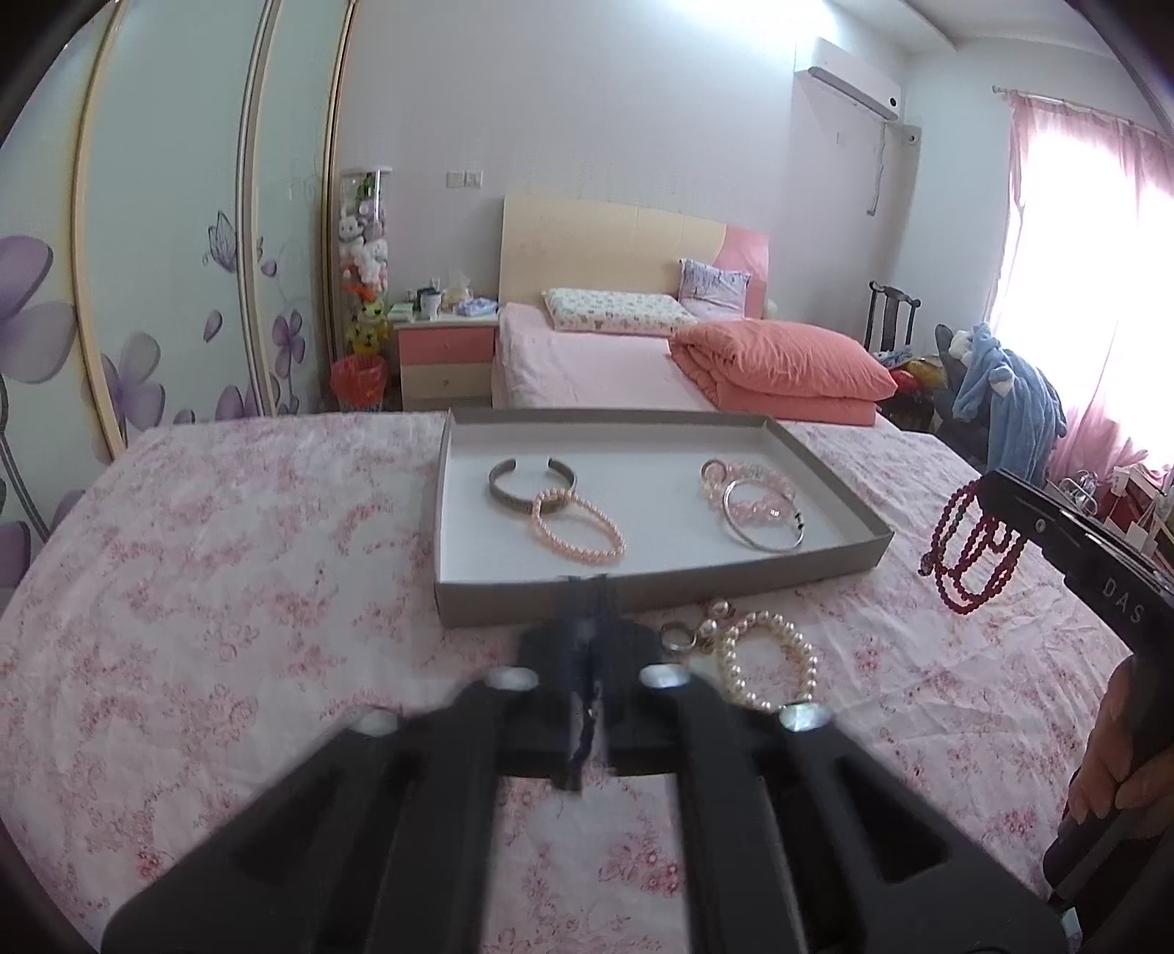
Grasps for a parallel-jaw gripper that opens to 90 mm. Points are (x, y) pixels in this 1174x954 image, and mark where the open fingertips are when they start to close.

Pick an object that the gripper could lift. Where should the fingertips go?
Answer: [[417, 546], [464, 532]]

